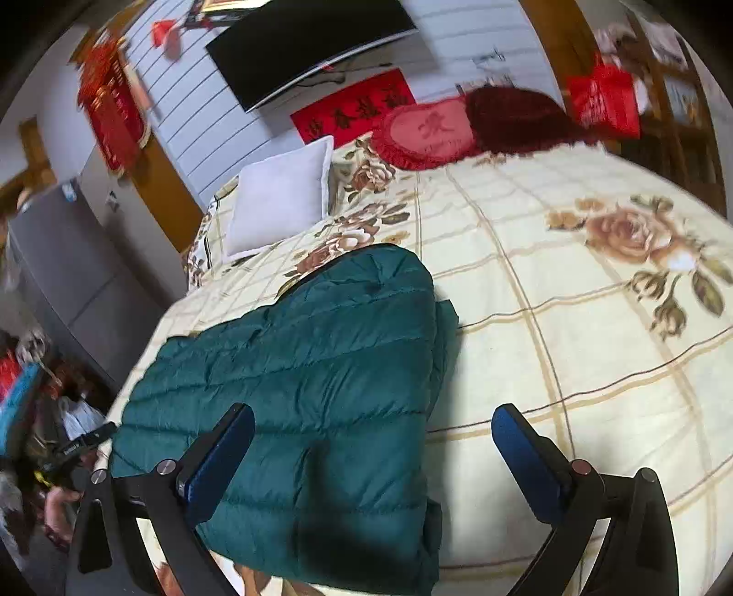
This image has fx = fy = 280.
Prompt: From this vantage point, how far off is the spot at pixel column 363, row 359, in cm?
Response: 16.5

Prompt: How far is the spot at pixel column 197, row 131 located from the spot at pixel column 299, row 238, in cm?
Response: 94.6

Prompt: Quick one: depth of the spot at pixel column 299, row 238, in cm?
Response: 72.3

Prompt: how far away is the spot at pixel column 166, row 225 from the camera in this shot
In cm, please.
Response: 122.9

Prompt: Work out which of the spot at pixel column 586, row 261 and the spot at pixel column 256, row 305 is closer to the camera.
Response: spot at pixel column 586, row 261

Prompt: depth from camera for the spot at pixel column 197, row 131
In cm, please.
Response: 91.8

